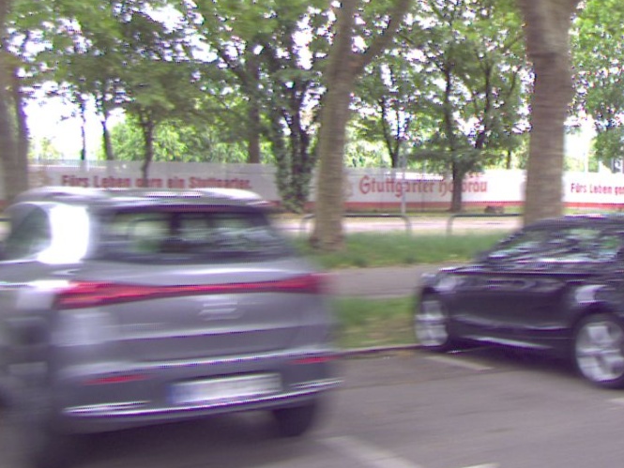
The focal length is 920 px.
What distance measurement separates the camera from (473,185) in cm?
4887

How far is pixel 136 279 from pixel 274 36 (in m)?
37.6

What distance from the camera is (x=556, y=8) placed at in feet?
42.1

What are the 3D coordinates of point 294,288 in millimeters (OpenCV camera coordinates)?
(-92, 304, 5519)

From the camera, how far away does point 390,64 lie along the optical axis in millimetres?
52291

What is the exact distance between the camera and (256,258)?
543cm

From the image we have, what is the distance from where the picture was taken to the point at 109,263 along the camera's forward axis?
511cm

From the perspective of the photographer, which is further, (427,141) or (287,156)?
(427,141)

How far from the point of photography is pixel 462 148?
43717 mm

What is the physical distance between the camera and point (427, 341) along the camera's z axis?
9938mm

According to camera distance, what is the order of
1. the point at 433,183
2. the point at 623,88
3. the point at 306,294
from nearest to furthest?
the point at 306,294, the point at 433,183, the point at 623,88

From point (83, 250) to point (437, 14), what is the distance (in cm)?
4040

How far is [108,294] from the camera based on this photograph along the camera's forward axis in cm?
504

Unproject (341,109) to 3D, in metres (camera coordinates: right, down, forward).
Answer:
(0.63, -2.52, 19.36)

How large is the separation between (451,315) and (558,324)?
172 centimetres

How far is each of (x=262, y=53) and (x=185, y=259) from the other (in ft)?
122

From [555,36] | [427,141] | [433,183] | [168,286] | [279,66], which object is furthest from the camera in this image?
[433,183]

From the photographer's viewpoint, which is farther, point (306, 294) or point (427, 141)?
point (427, 141)

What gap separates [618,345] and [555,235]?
144cm

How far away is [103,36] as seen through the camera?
3556 cm

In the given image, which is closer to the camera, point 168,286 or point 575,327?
point 168,286

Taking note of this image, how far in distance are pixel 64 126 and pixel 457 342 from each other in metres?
35.5

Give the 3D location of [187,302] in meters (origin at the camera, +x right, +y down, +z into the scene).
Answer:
(-0.67, 0.36, 5.20)
